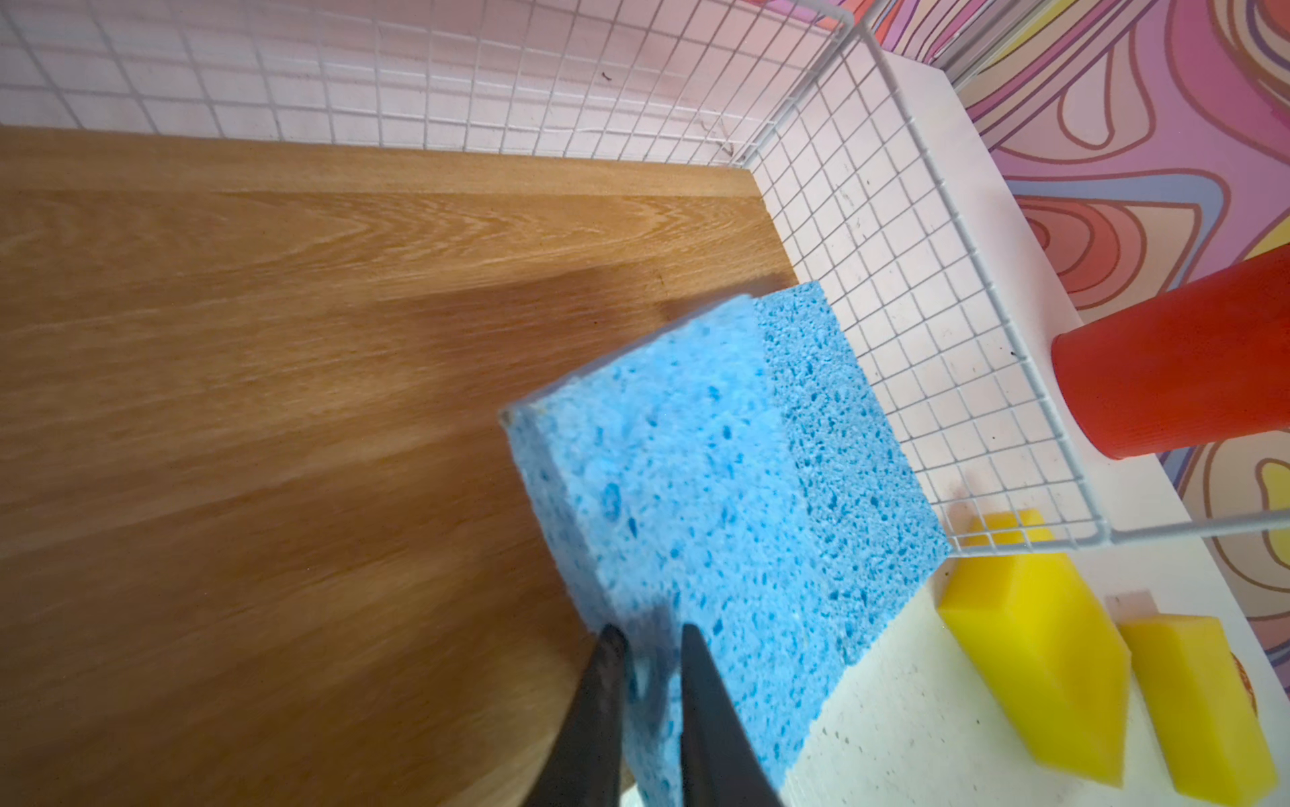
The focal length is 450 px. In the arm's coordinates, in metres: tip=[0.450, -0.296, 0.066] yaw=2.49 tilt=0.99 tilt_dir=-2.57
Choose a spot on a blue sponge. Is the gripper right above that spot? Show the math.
Blue sponge: at (732, 508)
Where the gripper would land: (646, 657)
Gap right in the picture ≈ 0.026 m
Gap up in the picture ≈ 0.031 m
Picture right, in the arm's axes = (cos(yaw), sin(yaw)) = (cos(2.49), sin(2.49)) = (-0.795, 0.606)
Picture up, in the arm's axes = (-sin(yaw), cos(yaw)) = (-0.606, -0.795)
Move = gap right * picture right + gap up * picture up = 0.026 * (-0.795, 0.606) + 0.031 * (-0.606, -0.795) = (-0.039, -0.009) m
New position = tip + move = (0.450, -0.296) + (-0.039, -0.009) = (0.411, -0.305) m
Length of the move = sqrt((-0.039)^2 + (-0.009)^2) = 0.040 m
Lined up (within 0.02 m)? 0.040 >= 0.02, so no
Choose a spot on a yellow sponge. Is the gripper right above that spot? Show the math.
Yellow sponge: at (1037, 634)
Where the gripper would land: (646, 657)
Gap right in the picture ≈ 0.200 m
Gap up in the picture ≈ 0.000 m
Picture right, in the arm's axes = (cos(yaw), sin(yaw)) = (cos(2.49), sin(2.49)) = (-0.795, 0.606)
Picture up, in the arm's axes = (-sin(yaw), cos(yaw)) = (-0.606, -0.795)
Move = gap right * picture right + gap up * picture up = 0.200 * (-0.795, 0.606) + 0.000 * (-0.606, -0.795) = (-0.159, 0.121) m
New position = tip + move = (0.450, -0.296) + (-0.159, 0.121) = (0.291, -0.175) m
Length of the move = sqrt((-0.159)^2 + 0.121^2) = 0.200 m
Lined up (within 0.02 m)? 0.200 >= 0.02, so no
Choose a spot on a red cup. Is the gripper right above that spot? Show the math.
Red cup: at (1171, 374)
Where the gripper would land: (646, 657)
Gap right in the picture ≈ 0.401 m
Gap up in the picture ≈ 0.150 m
Picture right, in the arm's axes = (cos(yaw), sin(yaw)) = (cos(2.49), sin(2.49)) = (-0.795, 0.606)
Picture up, in the arm's axes = (-sin(yaw), cos(yaw)) = (-0.606, -0.795)
Move = gap right * picture right + gap up * picture up = 0.401 * (-0.795, 0.606) + 0.150 * (-0.606, -0.795) = (-0.410, 0.124) m
New position = tip + move = (0.450, -0.296) + (-0.410, 0.124) = (0.040, -0.172) m
Length of the move = sqrt((-0.410)^2 + 0.124^2) = 0.428 m
Lined up (within 0.02 m)? 0.428 >= 0.02, so no
